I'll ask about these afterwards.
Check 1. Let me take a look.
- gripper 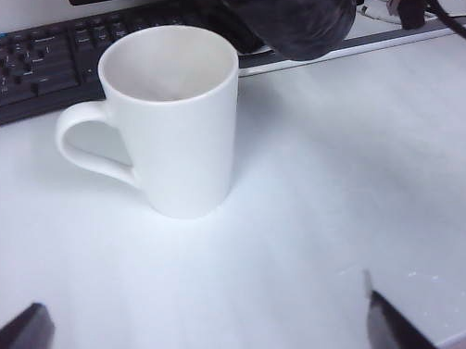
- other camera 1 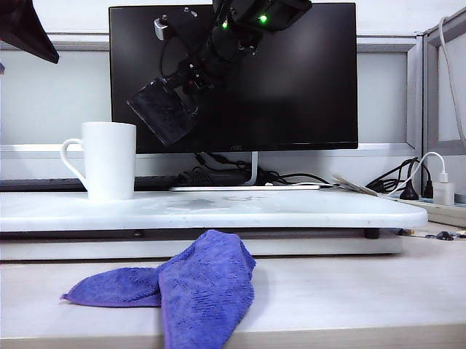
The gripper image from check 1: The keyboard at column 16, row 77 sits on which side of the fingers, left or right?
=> left
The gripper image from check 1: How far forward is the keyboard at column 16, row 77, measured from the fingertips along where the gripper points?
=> 32.1 centimetres
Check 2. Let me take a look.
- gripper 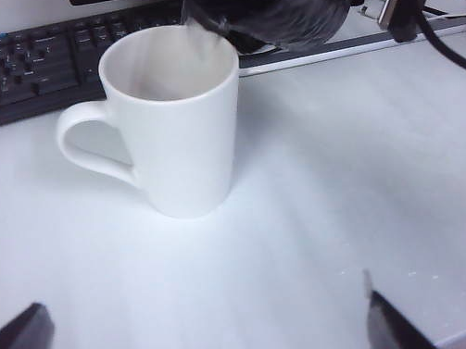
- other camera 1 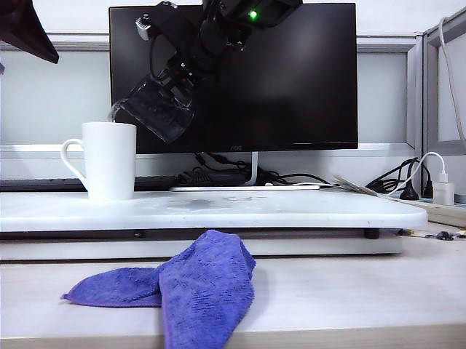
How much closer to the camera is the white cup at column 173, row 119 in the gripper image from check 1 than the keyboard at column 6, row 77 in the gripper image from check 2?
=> 16.6 centimetres
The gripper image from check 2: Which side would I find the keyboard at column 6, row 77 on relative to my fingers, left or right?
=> left
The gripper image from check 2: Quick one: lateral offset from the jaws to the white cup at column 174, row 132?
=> left: 3.5 centimetres
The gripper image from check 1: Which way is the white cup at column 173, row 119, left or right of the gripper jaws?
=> left
